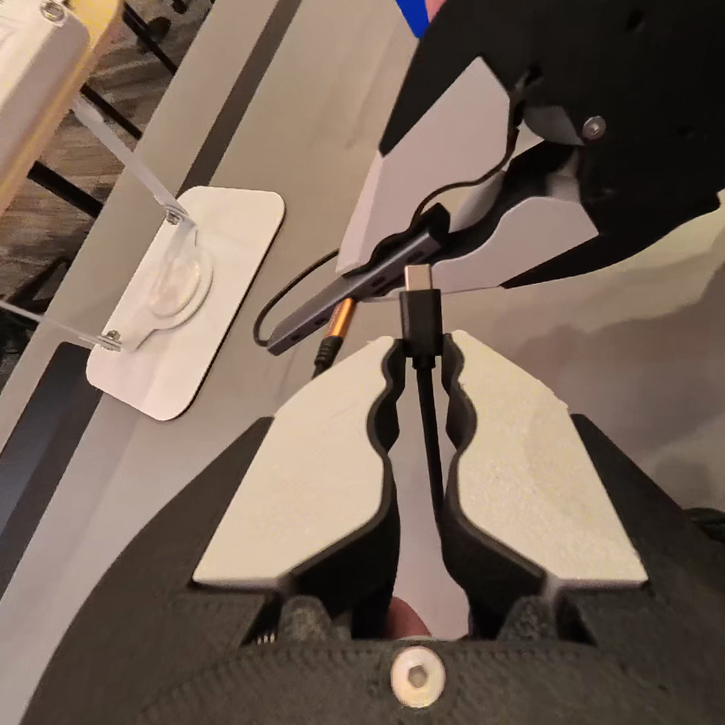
Q: Can you tell how far point 541,72 is from the camera? Tell me briefly.
A: Depth: 10.9 centimetres.
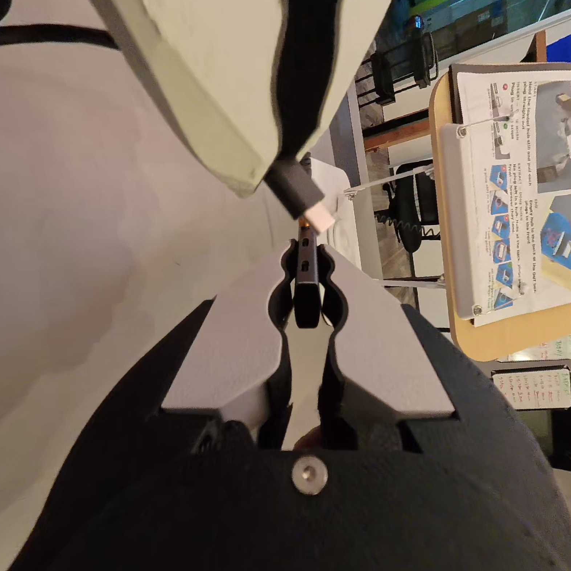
Q: Can you tell how far point 485,388 is from the camera? Tell me briefly.
A: Depth: 6.6 centimetres.
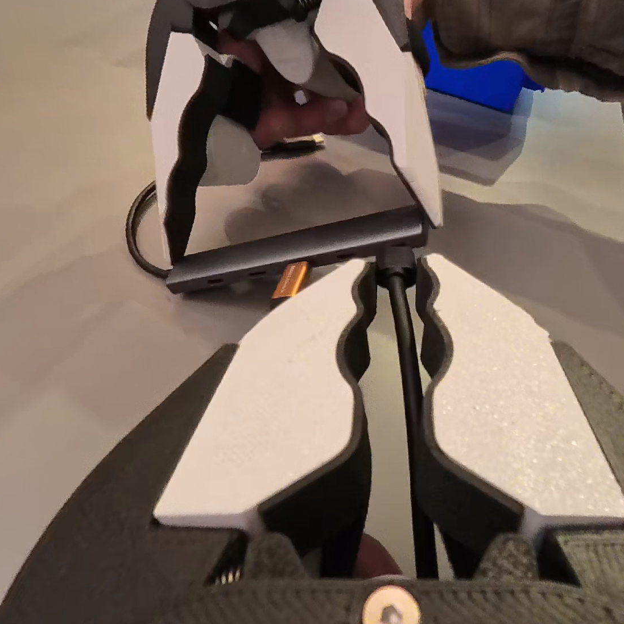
Q: Can you tell how far point 15,406 is from the camera? Tell me briefly.
A: Depth: 19.5 centimetres.
